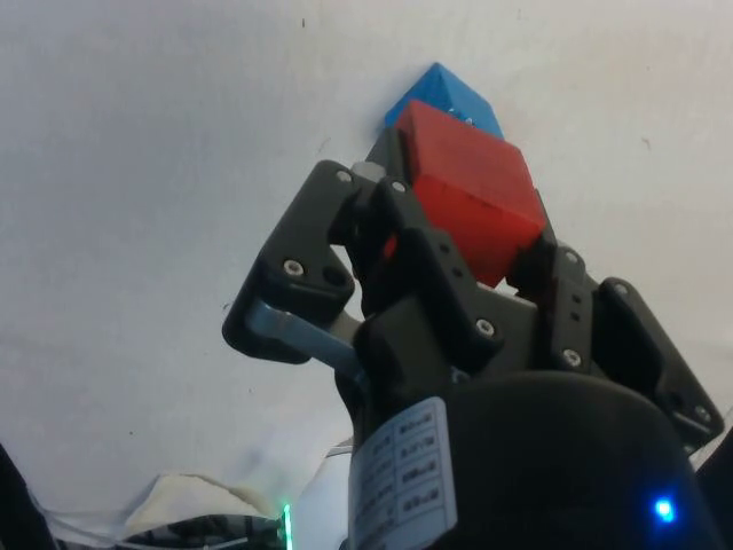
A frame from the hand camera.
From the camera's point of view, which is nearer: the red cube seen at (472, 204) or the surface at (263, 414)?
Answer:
red cube seen at (472, 204)
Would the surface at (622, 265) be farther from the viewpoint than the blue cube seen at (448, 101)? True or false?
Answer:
true
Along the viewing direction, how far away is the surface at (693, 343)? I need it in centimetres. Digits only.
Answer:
68.6
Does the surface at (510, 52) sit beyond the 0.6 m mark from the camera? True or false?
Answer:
false
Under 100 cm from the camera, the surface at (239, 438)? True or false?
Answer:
true
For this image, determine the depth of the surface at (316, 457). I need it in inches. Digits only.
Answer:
28.7
